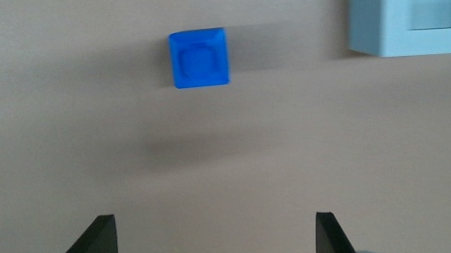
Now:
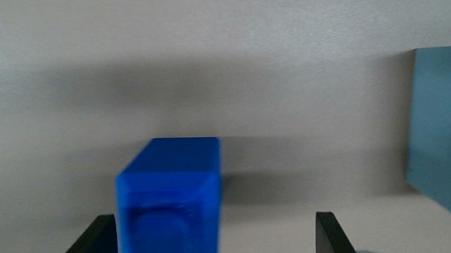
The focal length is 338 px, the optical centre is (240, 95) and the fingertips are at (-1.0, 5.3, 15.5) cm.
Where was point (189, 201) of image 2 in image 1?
[211, 44]
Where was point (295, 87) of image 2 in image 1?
out of view
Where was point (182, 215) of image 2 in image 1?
[208, 48]
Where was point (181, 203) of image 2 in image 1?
[207, 44]
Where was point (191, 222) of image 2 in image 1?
[214, 53]
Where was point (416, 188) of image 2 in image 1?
[353, 48]
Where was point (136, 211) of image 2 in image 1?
[182, 51]
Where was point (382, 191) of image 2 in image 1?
[334, 56]
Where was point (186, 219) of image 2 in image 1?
[210, 50]
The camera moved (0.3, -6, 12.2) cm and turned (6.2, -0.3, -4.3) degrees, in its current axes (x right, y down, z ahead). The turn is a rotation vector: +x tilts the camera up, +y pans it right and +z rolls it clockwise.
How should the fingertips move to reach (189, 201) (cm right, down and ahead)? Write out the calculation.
Same point in image 1: (211, 44)
Lens distortion: small
With the camera's turn undone = (211, 44) rotated by (-6.2, 0.3, 4.3) degrees = (216, 79)
Shift in y = 79 - 201 = -122 px
Pixels from centre = 79 - 95 = -16 px
Depth = (focal length · move down - pixels from centre · move ahead) / shift = (338 · (-6) - (-16) · 12.2) / (-122) = (-2028 - (-195.2)) / (-122) = -1832.8 / (-122) = 15.0 cm
Right of the camera = (x - centre x) · depth / focal length = (189 - 240) · 15.0 / 338 = -2.3 cm
Down from the camera = (y - centre y) · depth / focal length = (201 - 95) · 15.0 / 338 = 4.7 cm
Offset = (right, down, depth) - fingertips = (-2.3, 4.7, 15.0) - (-1.0, 5.3, 15.5) = (-1.3, -0.6, -0.5) cm
Between the fingers? yes
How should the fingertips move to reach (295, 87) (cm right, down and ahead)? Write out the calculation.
Same point in image 1: out of view, so can't triangulate
Estimated depth ≈ 21.9 cm
Right of the camera = (x - centre x) · depth / focal length = (295 - 240) · 21.9 / 338 = 3.6 cm
Down from the camera = (y - centre y) · depth / focal length = (87 - 95) · 21.9 / 338 = -0.5 cm
Offset = (right, down, depth) - fingertips = (3.6, -0.5, 21.9) - (-1.0, 5.3, 15.5) = (4.6, -5.8, 6.4) cm
Between the fingers? no
